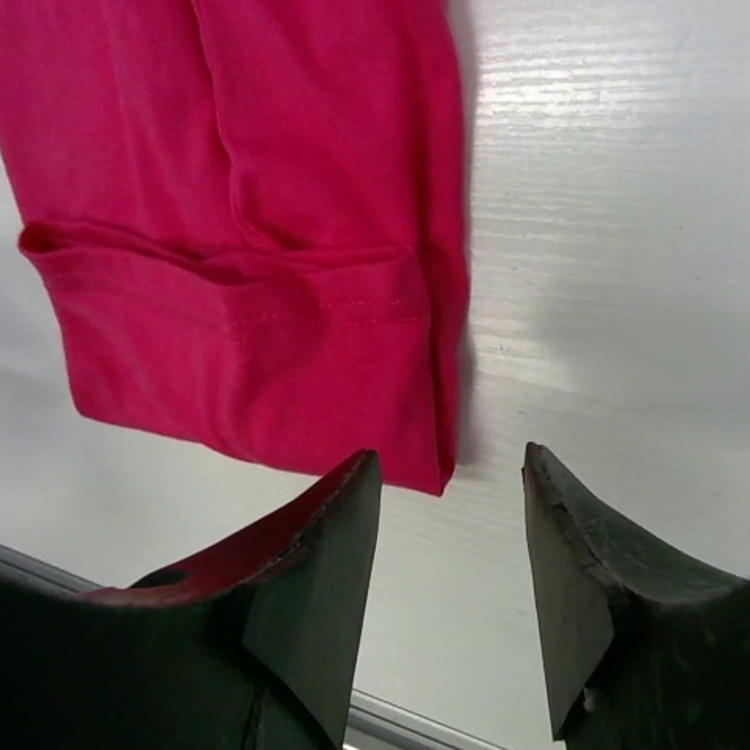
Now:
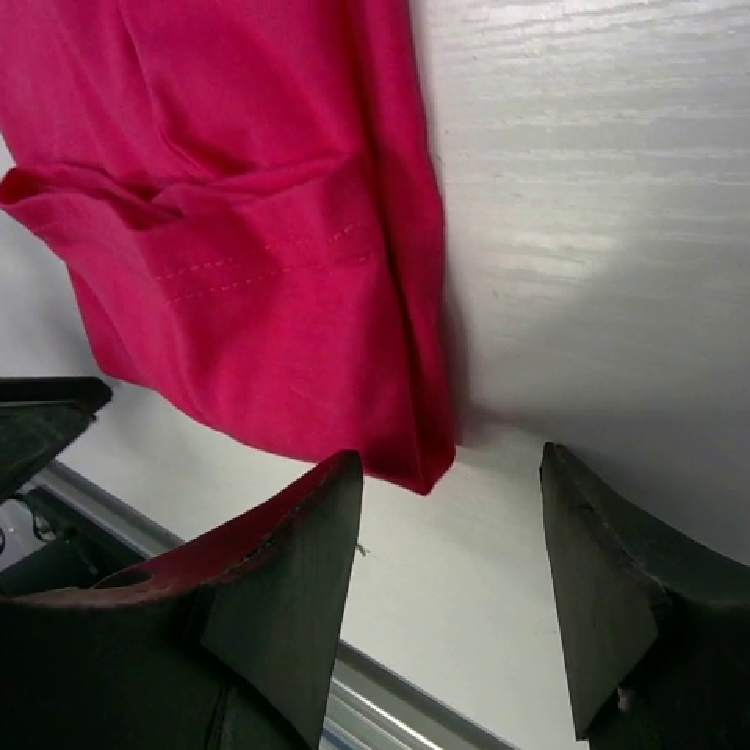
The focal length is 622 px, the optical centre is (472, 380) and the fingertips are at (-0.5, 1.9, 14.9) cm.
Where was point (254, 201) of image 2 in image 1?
[320, 271]
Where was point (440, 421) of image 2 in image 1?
[448, 443]
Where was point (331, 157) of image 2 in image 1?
[391, 245]
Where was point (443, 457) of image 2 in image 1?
[447, 471]
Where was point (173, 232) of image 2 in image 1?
[255, 289]
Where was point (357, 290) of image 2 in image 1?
[406, 341]
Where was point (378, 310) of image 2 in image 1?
[422, 356]
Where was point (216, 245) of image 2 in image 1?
[285, 301]
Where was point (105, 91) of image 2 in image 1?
[174, 174]
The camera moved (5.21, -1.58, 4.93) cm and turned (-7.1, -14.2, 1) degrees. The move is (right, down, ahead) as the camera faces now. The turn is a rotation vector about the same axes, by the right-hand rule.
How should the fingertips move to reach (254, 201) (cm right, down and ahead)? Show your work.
Match in image 1: (320, 271)
Lens distortion: small
Without the rotation = (320, 271) rotated by (7.1, 14.2, -1) degrees = (473, 195)
Shift in x = 473 - 254 = 219 px
Pixels from centre = 473 - 472 = 1 px
Depth = (focal length * move right - pixels from centre * move ahead) / shift = (622 * 5.21 - 1 * 4.93) / 219 = (3240.62 - 4.93) / 219 = 3235.69 / 219 = 14.8 cm
Right of the camera = (x - centre x) * depth / focal length = (254 - 472) * 14.8 / 622 = -5.2 cm
Down from the camera = (y - centre y) * depth / focal length = (201 - 380) * 14.8 / 622 = -4.3 cm
From the fingertips = (right, down, depth) - fingertips = (-5.2, -4.3, 14.8) - (-0.5, 1.9, 14.9) = (-4.7, -6.2, -0.1) cm
Would the fingertips close on that exact spot? no
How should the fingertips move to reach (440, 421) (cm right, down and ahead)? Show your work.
Match in image 1: (448, 443)
Lens distortion: small
Without the rotation = (448, 443) rotated by (7.1, 14.2, -1) degrees = (604, 365)
Shift in x = 604 - 440 = 164 px
Pixels from centre = 604 - 472 = 132 px
Depth = (focal length * move right - pixels from centre * move ahead) / shift = (622 * 5.21 - 132 * 4.93) / 164 = (3240.62 - 650.76) / 164 = 2589.86 / 164 = 15.8 cm
Right of the camera = (x - centre x) * depth / focal length = (440 - 472) * 15.8 / 622 = -0.8 cm
Down from the camera = (y - centre y) * depth / focal length = (421 - 380) * 15.8 / 622 = 1.0 cm
From the fingertips = (right, down, depth) - fingertips = (-0.8, 1.0, 15.8) - (-0.5, 1.9, 14.9) = (-0.3, -0.9, 0.9) cm
Would the fingertips close on that exact spot? maybe
